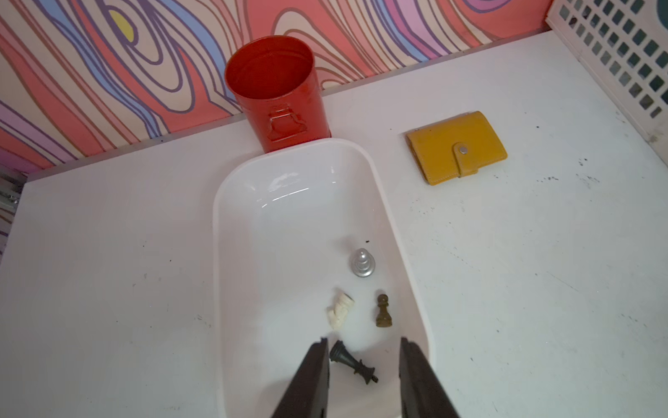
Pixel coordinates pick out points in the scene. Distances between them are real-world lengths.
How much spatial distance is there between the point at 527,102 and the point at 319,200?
318mm

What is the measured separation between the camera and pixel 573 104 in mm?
355

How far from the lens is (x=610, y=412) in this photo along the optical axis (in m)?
0.219

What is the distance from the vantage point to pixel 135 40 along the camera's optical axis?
351 mm

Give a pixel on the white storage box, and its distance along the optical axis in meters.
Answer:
(262,196), 0.334 meters

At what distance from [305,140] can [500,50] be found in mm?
351

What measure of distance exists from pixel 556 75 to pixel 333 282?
427 millimetres

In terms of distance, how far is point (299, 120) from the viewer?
0.297 m

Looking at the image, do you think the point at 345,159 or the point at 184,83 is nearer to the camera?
the point at 345,159

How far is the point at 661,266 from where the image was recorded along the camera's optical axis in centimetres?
25.6

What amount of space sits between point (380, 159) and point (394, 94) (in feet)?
0.372

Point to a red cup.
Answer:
(278, 90)

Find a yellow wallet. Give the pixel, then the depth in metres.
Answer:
(457, 147), 0.331 metres

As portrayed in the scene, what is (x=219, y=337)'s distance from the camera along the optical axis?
0.233m

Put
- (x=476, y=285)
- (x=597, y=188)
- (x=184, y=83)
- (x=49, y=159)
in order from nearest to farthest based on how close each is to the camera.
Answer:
1. (x=476, y=285)
2. (x=597, y=188)
3. (x=184, y=83)
4. (x=49, y=159)

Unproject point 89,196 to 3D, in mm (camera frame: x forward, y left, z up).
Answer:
(402, 315, 17)

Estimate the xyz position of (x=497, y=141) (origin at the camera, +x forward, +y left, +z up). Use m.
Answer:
(0.329, -0.204, 0.079)

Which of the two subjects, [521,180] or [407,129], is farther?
[407,129]

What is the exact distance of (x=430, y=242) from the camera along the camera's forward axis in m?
0.304

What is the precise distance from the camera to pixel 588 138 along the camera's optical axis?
330 millimetres
